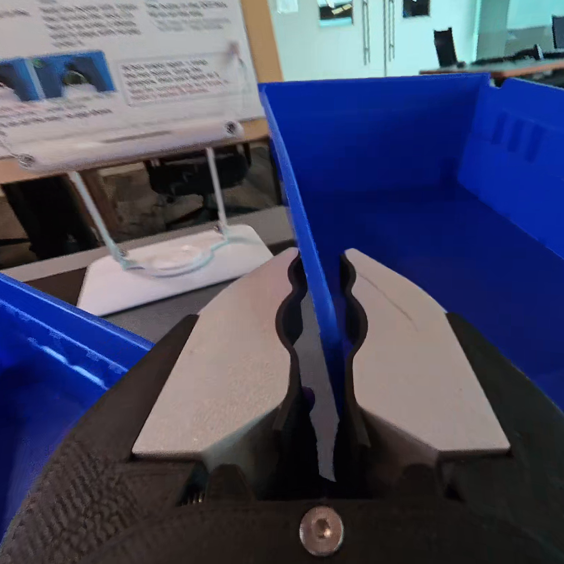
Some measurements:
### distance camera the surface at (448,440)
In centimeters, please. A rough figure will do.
Approx. 6 cm

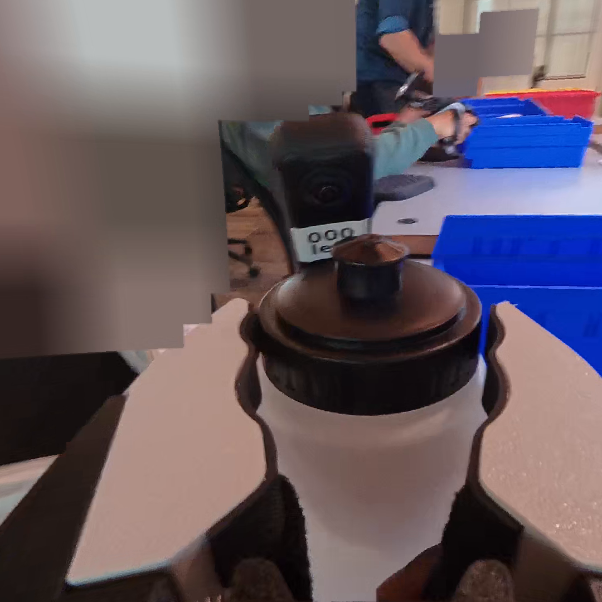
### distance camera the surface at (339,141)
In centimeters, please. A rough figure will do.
Approx. 19 cm

